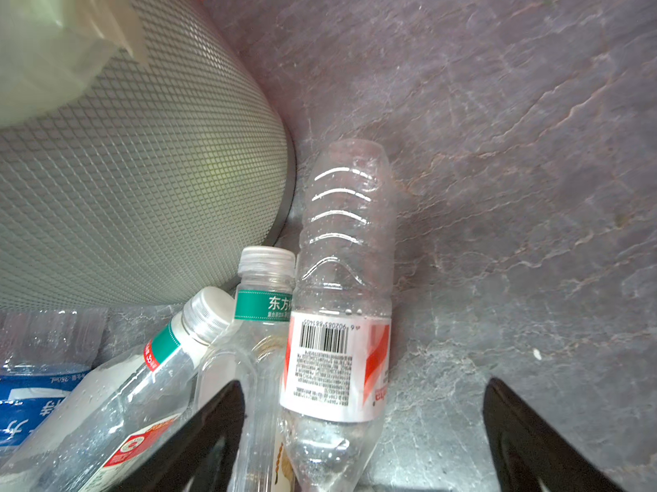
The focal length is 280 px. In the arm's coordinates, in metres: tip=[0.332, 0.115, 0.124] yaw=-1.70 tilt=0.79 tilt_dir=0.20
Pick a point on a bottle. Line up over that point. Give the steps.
Bottle: pixel (333, 388)
Spot straight below the gripper: (406, 356)
Offset right in the image: about -0.031 m
Offset up in the image: about -0.009 m
Image right, in the arm's axes = (cos(yaw), sin(yaw)) = (cos(-1.70), sin(-1.70)) = (-0.129, -0.992)
Image up, in the arm's axes = (-sin(yaw), cos(yaw)) = (0.992, -0.129)
Move = offset right * image right + offset up * image up = -0.031 * (-0.129, -0.992) + (-0.009) * (0.992, -0.129) = (-0.005, 0.032) m
Target = tip + move = (0.332, 0.115) + (-0.005, 0.032) = (0.327, 0.147) m
Length of the move = sqrt((-0.005)^2 + 0.032^2) = 0.032 m
Already lined up (within 0.02 m)? 0.032 >= 0.02, so no
